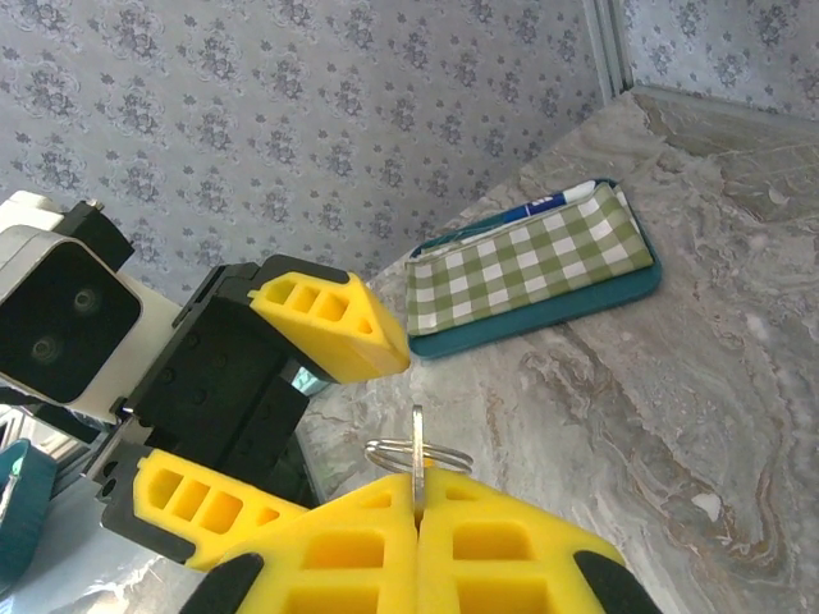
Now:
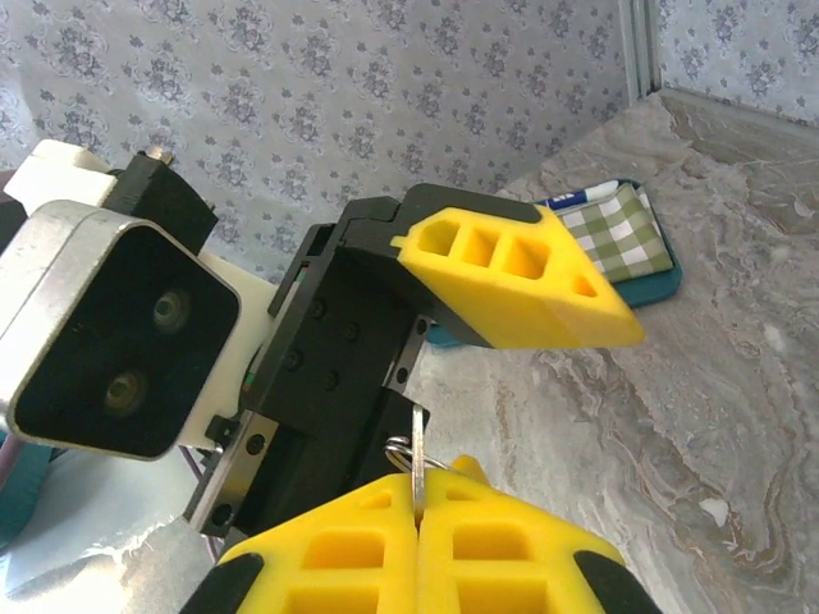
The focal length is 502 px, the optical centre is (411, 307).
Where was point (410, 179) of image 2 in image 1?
[389, 193]
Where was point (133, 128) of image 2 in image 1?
[111, 163]
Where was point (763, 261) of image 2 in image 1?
[741, 251]
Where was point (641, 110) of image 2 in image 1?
[615, 109]
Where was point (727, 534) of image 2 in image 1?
[721, 528]
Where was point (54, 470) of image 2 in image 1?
[53, 509]
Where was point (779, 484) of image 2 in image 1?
[770, 474]
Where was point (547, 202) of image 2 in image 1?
[526, 207]
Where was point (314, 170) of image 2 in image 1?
[294, 191]
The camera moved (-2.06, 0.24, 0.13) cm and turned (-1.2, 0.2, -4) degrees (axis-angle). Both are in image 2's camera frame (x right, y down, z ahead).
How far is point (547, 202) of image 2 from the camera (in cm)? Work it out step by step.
Same point in image 1: (526, 207)
Lens distortion: small
Without the rotation = (526, 207) rotated by (1.2, -0.2, 4) degrees = (532, 204)
Parallax in x = 532 − 547 = -15 px
Pixels from centre = 532 − 411 = 121 px
Depth = (focal length × move right − pixels from centre × move ahead) / parallax = (502 × (-2.06) − 121 × 0.13) / (-15) = (-1034.12 − 15.73) / (-15) = -1049.85 / (-15) = 70.0 cm
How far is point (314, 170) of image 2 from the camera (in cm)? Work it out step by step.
Same point in image 1: (294, 191)
Lens distortion: small
Without the rotation = (294, 191) rotated by (1.2, -0.2, 4) degrees = (300, 172)
Parallax in x = 300 − 314 = -14 px
Pixels from centre = 300 − 411 = -111 px
Depth = (focal length × move right − pixels from centre × move ahead) / parallax = (502 × (-2.06) − (-111) × 0.13) / (-14) = (-1034.12 − (-14.43)) / (-14) = -1019.69 / (-14) = 72.8 cm
